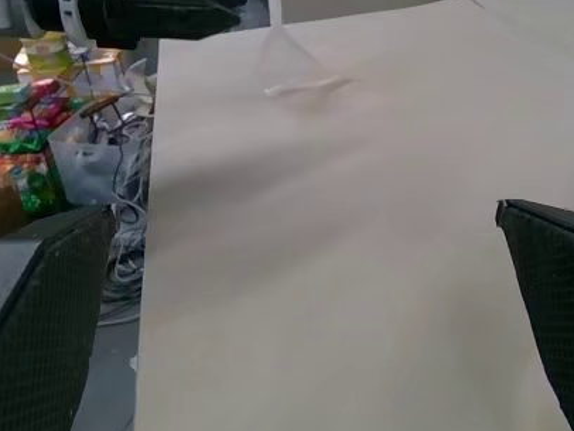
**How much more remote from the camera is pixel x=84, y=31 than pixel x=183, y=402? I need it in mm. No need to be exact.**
126mm

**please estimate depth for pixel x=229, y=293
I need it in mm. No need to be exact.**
292mm

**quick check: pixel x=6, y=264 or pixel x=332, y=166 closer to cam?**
Pixel x=6, y=264

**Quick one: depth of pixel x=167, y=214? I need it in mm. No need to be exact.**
368mm

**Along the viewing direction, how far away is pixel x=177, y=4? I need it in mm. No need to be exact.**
353mm

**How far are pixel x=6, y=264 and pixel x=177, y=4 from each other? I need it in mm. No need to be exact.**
318mm

